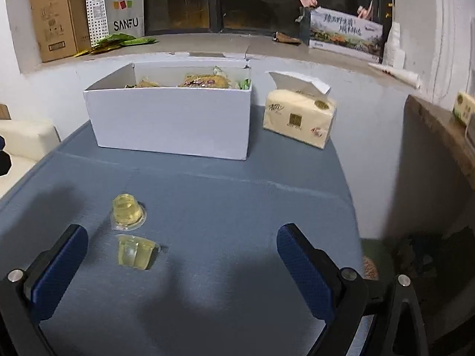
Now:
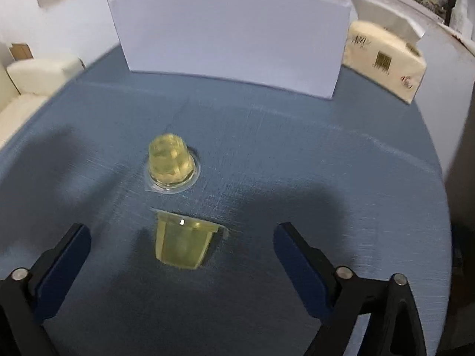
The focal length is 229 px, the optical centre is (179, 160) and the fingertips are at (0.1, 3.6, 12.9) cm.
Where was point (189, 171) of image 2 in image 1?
[139, 216]
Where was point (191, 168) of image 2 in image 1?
[140, 215]
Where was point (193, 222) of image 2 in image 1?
[141, 240]
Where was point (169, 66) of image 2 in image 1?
[127, 144]
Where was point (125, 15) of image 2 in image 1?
[95, 105]
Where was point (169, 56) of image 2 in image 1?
[126, 137]
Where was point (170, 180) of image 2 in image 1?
[127, 222]
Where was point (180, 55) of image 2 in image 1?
[134, 137]
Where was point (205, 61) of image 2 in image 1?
[151, 140]
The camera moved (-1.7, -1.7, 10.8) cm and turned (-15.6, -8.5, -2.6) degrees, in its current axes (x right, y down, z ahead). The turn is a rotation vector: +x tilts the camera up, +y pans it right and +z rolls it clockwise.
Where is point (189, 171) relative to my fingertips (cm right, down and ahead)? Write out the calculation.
Match in image 1: (139, 216)
Lens distortion: too large to triangulate
Estimated depth ≈ 17.8 cm
Right of the camera = (x − centre x) × depth ÷ focal length = (189 − 179) × 17.8 ÷ 229 = 0.8 cm
Down from the camera = (y − centre y) × depth ÷ focal length = (171 − 160) × 17.8 ÷ 229 = 0.9 cm
Offset = (right, down, depth) − fingertips = (0.8, 0.9, 17.8) − (0.1, 3.6, 12.9) = (0.7, -2.7, 4.9) cm
Is that point where the fingertips would close? no
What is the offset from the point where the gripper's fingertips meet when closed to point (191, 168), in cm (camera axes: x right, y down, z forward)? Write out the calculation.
Match in image 1: (140, 215)
Lens distortion: too large to triangulate
Estimated depth ≈ 18.0 cm
Right of the camera = (x − centre x) × depth ÷ focal length = (191 − 179) × 18.0 ÷ 229 = 0.9 cm
Down from the camera = (y − centre y) × depth ÷ focal length = (168 − 160) × 18.0 ÷ 229 = 0.6 cm
Offset = (right, down, depth) − fingertips = (0.9, 0.6, 18.0) − (0.1, 3.6, 12.9) = (0.8, -3.0, 5.1) cm
Is that point where the fingertips would close? no
